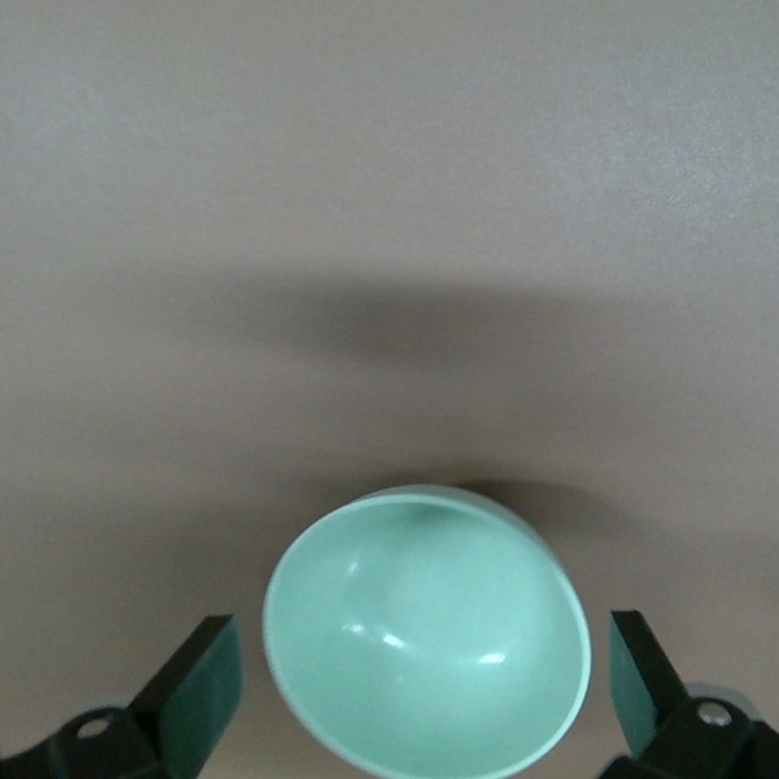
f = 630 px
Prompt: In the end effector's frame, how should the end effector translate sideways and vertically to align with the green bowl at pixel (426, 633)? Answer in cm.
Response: left: 0.8 and down: 7.0

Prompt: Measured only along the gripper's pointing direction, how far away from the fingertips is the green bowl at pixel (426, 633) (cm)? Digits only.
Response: 12.6

